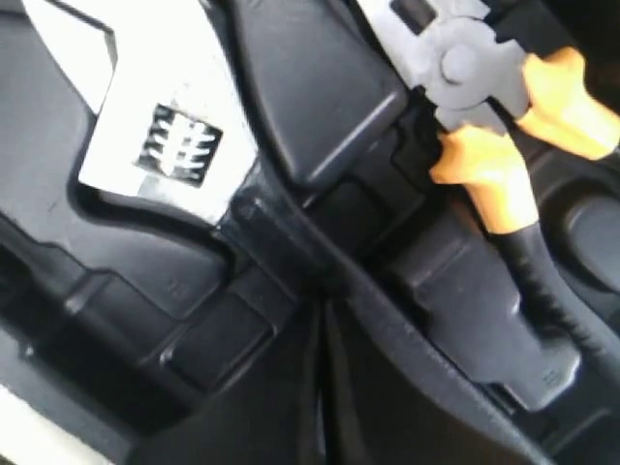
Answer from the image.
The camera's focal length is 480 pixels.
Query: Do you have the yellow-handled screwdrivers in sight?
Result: no
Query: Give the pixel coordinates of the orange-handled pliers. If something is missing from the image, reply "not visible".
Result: (480, 160)
